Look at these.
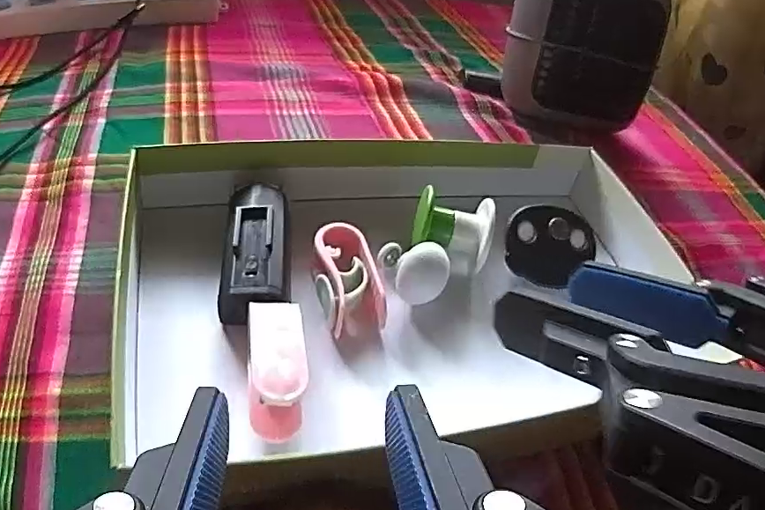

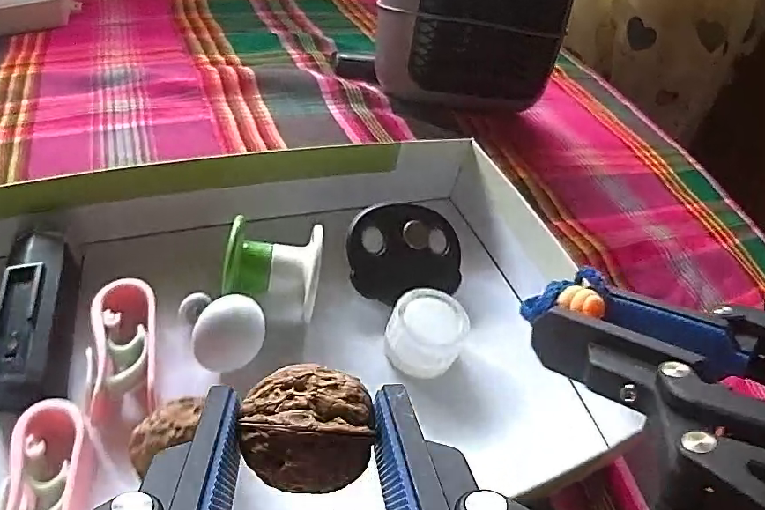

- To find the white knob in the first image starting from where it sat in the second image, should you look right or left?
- right
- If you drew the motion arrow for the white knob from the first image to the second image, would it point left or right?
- left
